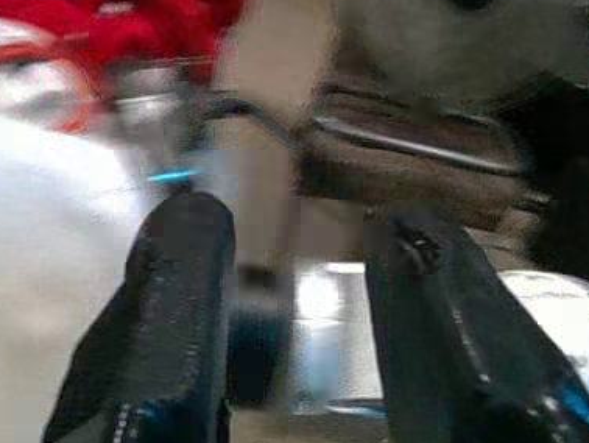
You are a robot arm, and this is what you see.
Question: Which is farther away in this picture, the surface at (66, 16) or the surface at (161, 359)? Use a full sentence.
Answer: Between the surface at (66, 16) and the surface at (161, 359), the object deeper in the scene is the surface at (66, 16).

Question: How much farther off is the surface at (479, 172) than the surface at (387, 292)? Use a full sentence.
Answer: The surface at (479, 172) is more remote from the camera than the surface at (387, 292) by 88.4cm.

Question: What's the length of the vector from the surface at (544, 19) to the surface at (387, 292)? Use a full sentence.
Answer: The segment joining the surface at (544, 19) and the surface at (387, 292) has a length of 99.4cm.

